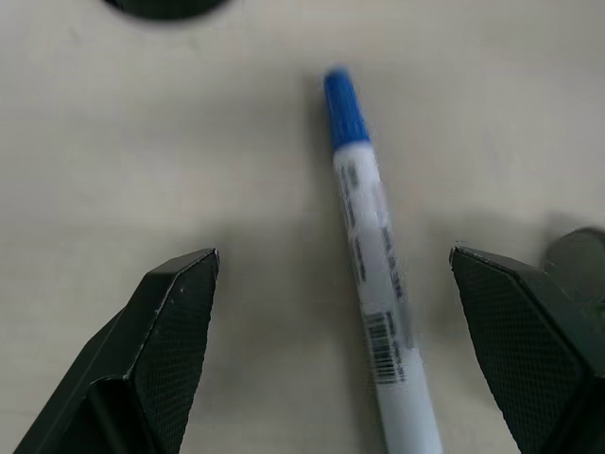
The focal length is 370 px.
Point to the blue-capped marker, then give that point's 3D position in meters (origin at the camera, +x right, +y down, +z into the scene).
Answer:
(371, 274), at (0.019, 0.013, 0.108)

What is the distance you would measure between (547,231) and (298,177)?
0.286 ft

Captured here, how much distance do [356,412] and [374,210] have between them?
6.0cm

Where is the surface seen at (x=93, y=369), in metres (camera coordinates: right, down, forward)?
(-0.034, 0.022, 0.058)

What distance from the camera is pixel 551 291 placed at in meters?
0.068

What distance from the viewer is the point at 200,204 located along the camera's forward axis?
0.406 ft

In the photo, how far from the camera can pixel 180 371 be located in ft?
0.239

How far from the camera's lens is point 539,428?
65 millimetres

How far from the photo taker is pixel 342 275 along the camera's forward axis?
4.71 inches

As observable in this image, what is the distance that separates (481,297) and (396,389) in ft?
0.113

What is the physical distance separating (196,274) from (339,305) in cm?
5.0

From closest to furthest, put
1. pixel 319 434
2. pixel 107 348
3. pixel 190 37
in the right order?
pixel 107 348 < pixel 319 434 < pixel 190 37

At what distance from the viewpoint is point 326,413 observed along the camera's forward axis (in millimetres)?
106

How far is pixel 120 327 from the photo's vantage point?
64 millimetres

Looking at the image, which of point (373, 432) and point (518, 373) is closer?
point (518, 373)

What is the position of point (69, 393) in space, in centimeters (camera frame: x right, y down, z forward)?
(-3.6, 2.5, 5.6)

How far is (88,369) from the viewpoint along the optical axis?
59mm

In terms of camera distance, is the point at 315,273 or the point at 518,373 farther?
the point at 315,273
